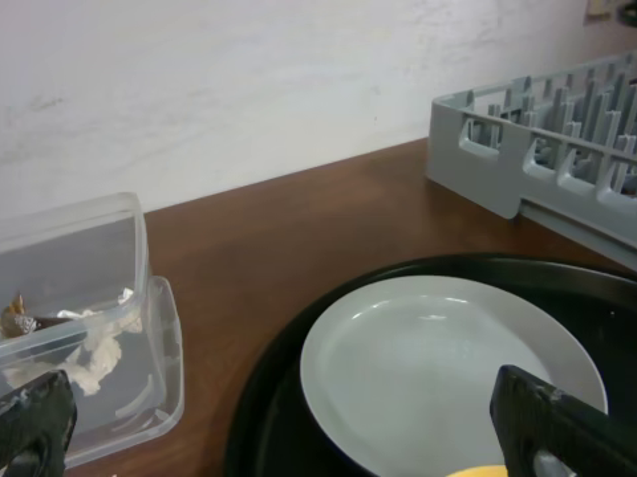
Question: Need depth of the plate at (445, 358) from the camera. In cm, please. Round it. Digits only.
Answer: 32

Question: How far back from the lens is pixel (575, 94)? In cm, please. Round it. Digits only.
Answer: 60

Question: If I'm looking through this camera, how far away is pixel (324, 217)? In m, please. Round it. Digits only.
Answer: 0.54

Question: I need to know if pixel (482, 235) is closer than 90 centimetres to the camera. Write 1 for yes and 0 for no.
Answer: 1

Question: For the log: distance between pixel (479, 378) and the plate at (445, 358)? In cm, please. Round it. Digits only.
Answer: 3

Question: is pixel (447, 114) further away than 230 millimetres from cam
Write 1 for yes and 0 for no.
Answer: 1

